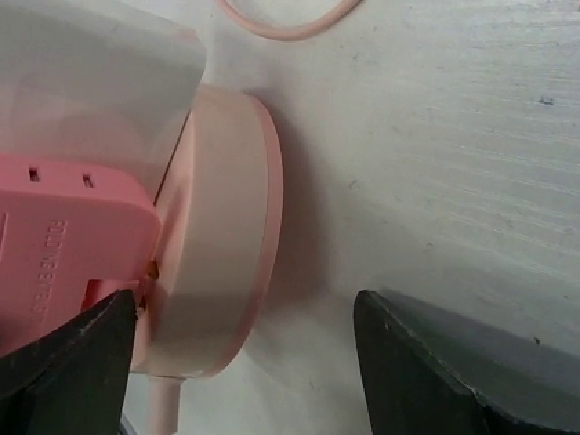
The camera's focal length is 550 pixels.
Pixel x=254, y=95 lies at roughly 0.19 metres from the camera.
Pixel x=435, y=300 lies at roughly 0.14 metres from the camera.
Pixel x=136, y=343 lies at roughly 0.16 metres from the camera.
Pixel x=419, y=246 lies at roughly 0.14 metres from the camera.
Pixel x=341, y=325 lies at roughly 0.17 metres from the camera.
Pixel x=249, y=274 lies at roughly 0.15 metres from the camera.
